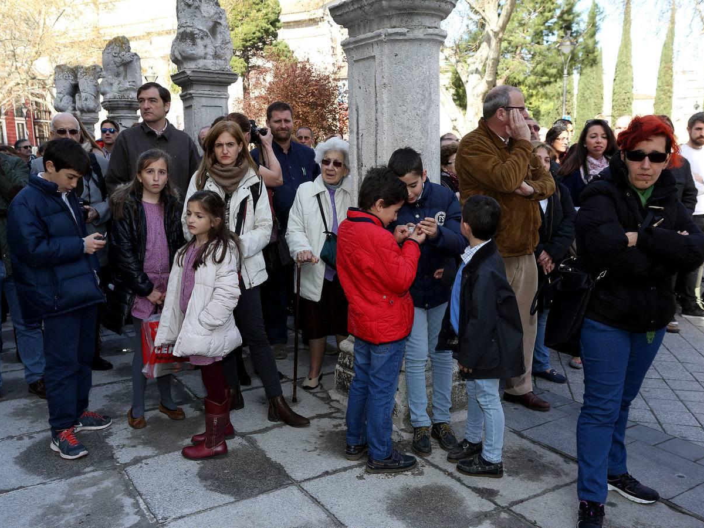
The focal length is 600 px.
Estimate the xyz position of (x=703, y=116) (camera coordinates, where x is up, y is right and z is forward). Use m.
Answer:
(1.52, 3.62, 6.19)

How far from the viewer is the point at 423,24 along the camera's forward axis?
11.6 feet

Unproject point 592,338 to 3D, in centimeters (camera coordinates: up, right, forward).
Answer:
(-34, 110, 275)

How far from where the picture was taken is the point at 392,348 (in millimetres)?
3166

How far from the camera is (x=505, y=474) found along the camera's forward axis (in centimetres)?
320

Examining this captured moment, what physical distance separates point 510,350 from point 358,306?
31.2 inches

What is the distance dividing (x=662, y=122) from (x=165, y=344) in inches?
111

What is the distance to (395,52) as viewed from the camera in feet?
11.6

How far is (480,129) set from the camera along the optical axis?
3740mm

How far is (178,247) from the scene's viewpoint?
386 centimetres

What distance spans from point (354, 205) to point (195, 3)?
4008mm

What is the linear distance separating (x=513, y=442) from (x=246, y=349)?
9.06 ft

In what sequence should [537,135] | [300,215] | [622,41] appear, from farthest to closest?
[622,41] → [537,135] → [300,215]

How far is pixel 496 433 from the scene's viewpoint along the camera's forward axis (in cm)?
309

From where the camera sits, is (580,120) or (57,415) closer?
(57,415)

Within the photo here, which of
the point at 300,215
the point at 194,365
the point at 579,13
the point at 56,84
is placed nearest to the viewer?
the point at 194,365

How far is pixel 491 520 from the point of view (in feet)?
9.07

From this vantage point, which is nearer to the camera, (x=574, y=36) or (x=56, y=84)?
(x=56, y=84)

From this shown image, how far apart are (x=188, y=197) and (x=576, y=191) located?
3414 millimetres

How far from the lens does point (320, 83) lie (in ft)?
78.6

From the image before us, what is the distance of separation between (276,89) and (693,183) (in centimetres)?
2251

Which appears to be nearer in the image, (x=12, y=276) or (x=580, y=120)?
(x=12, y=276)

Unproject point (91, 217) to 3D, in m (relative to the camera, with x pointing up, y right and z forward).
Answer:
(0.30, -1.70, 3.89)
